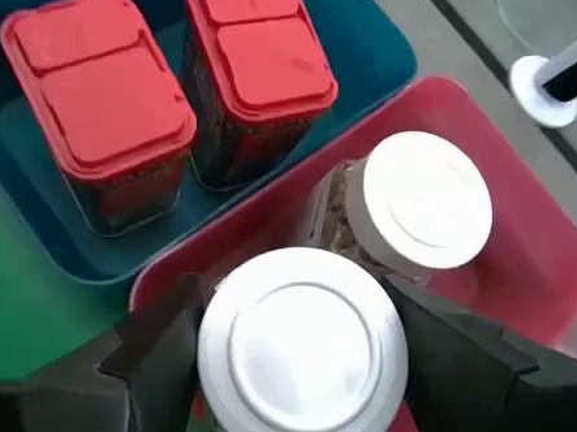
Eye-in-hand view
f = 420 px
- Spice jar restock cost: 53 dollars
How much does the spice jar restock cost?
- The spice jar restock costs 53 dollars.
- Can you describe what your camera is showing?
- Two containers with red lids sit in a teal bin, while a white-lidded container stands in a pink bin next to it and another white lid is between my dark gripper fingers.
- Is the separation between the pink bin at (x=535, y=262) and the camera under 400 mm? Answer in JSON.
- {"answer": true}
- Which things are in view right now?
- I can see a teal bin, a pink bin, two red-lidded containers, two white-lidded containers and my gripper fingers.
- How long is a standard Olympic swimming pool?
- 50 metres
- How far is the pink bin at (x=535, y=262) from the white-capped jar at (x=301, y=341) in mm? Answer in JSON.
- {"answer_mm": 172}
